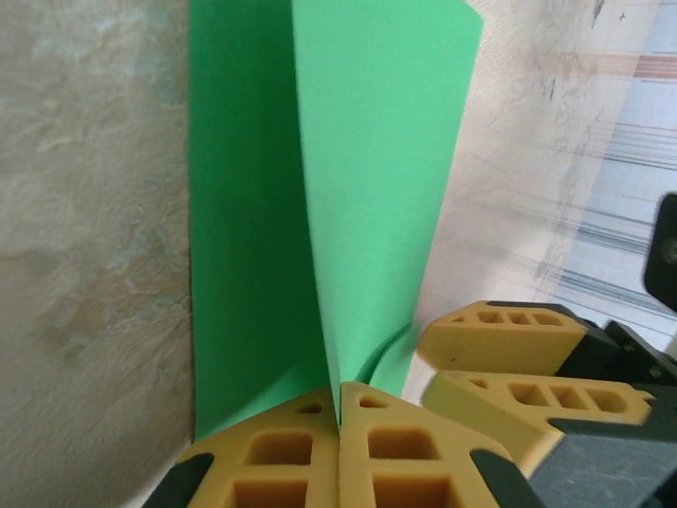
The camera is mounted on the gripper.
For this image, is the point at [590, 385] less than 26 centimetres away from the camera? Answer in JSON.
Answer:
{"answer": true}
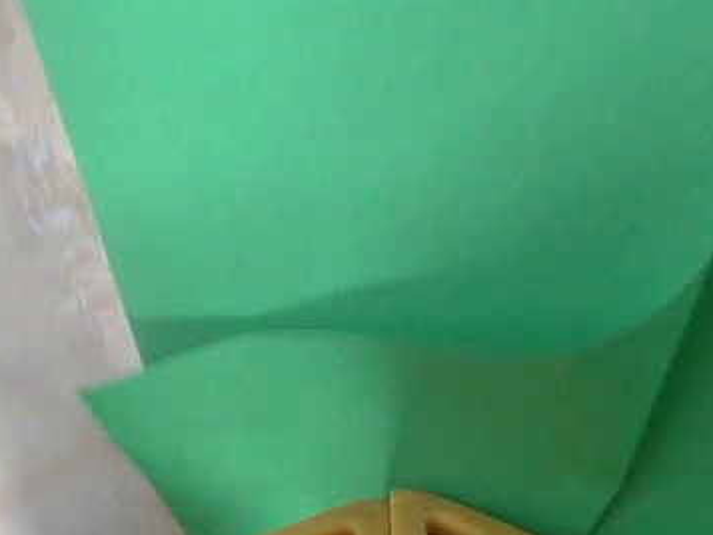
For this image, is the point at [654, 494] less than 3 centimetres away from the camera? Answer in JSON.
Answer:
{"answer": false}
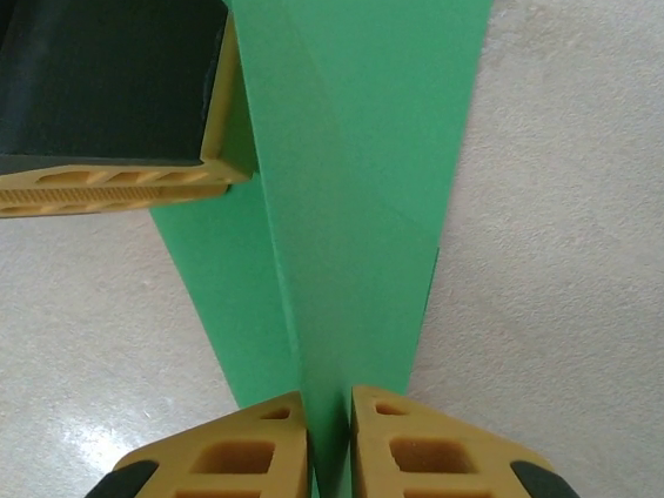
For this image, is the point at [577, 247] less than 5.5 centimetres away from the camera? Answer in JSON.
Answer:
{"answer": false}
